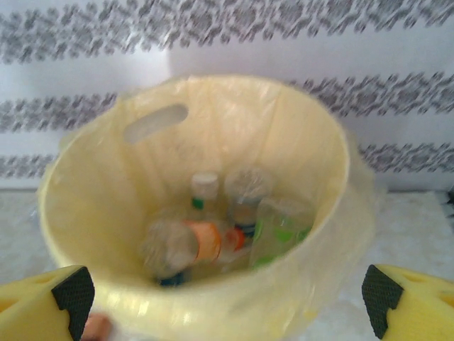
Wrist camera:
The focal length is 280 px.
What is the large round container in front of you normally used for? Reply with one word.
Storage
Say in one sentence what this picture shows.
Your gripper is facing a pale yellow bin that holds a few plastic bottles, with a grey-and-white patterned backdrop behind it.
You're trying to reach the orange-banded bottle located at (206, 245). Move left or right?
Left
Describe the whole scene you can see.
A large pale yellow, round container with a slot-shaped handle hole stands on a light surface, and several clear plastic items, including bottles, lie inside it. Behind it is a white backdrop with bands of grey patterning. Yellow and black gripper fingers show at the lower left and right edges.
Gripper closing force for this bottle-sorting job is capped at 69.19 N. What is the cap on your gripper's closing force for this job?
69.19 N
